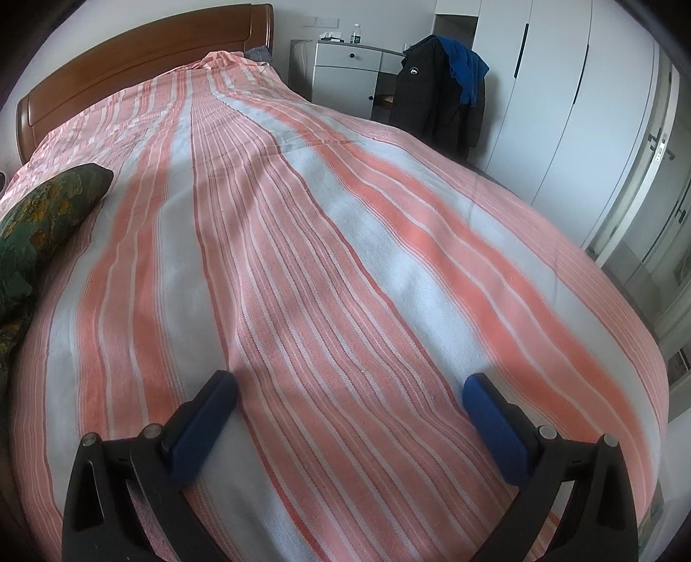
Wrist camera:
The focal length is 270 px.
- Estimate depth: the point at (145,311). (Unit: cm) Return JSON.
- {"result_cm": 10}
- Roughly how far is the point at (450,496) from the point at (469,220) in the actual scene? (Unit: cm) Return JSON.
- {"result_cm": 17}
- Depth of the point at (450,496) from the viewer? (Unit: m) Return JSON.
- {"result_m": 0.07}
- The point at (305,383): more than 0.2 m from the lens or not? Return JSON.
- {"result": false}
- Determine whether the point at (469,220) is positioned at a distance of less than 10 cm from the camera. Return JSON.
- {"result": false}
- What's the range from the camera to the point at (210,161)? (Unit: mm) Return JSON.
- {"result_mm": 204}
